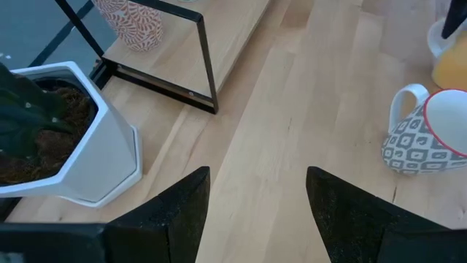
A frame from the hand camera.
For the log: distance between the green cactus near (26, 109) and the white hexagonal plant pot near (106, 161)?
0.088 meters
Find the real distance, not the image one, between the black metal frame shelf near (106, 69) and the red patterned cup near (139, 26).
0.117 meters
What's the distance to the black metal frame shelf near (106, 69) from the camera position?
0.401 meters
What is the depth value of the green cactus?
0.189 meters
